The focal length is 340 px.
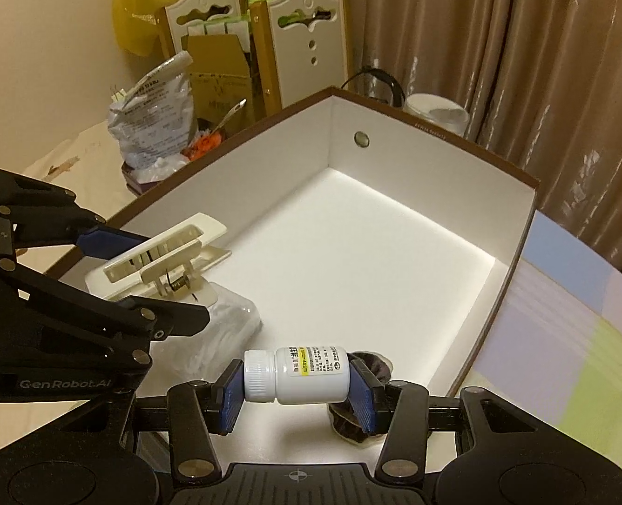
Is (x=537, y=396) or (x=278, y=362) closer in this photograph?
(x=278, y=362)

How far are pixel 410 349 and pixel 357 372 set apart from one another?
17.9cm

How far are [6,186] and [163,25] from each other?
113.1cm

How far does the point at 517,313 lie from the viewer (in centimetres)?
31.1

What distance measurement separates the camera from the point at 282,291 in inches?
12.70

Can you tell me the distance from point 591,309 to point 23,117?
1643 mm

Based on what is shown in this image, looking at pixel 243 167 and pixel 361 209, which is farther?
pixel 361 209

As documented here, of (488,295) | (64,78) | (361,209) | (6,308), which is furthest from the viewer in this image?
(64,78)

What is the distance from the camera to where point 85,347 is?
0.090m

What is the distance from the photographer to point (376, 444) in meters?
0.228

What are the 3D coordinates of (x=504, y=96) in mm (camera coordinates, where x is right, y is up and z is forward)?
(710, 592, 1044)

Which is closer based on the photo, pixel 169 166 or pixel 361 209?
pixel 361 209

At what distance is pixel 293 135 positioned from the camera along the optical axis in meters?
0.351

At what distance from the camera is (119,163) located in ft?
3.238

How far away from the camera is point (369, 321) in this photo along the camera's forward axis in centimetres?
30.3

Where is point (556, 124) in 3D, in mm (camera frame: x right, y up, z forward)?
(898, 492, 980)

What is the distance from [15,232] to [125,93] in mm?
868

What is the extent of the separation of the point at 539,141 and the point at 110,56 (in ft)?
5.506

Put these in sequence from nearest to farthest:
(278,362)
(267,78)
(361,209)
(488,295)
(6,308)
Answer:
(6,308)
(278,362)
(488,295)
(361,209)
(267,78)

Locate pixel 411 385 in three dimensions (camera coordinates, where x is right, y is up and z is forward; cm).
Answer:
(3.1, -4.0, 9.8)

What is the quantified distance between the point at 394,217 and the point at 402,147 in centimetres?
8.2

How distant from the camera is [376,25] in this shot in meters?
1.191

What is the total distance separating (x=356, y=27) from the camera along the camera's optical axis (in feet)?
4.136
